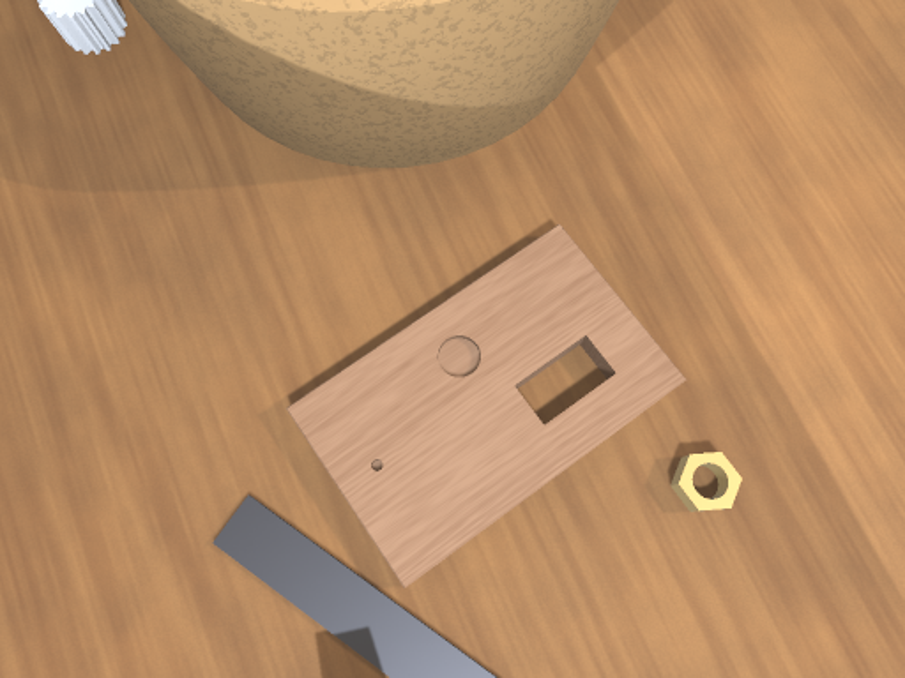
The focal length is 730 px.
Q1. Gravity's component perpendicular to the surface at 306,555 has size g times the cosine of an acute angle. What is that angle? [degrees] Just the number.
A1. 1

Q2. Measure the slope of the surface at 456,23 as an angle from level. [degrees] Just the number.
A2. 87

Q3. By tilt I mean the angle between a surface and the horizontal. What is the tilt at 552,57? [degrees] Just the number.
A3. 82

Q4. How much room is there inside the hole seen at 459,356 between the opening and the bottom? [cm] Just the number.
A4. 0.4

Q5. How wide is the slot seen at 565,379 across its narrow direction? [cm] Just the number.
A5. 1.7

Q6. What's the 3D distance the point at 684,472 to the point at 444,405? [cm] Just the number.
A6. 8.6

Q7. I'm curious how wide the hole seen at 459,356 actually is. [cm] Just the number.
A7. 1.5

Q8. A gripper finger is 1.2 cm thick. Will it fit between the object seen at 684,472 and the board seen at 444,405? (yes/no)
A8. Yes

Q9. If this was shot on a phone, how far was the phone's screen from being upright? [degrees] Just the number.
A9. 75

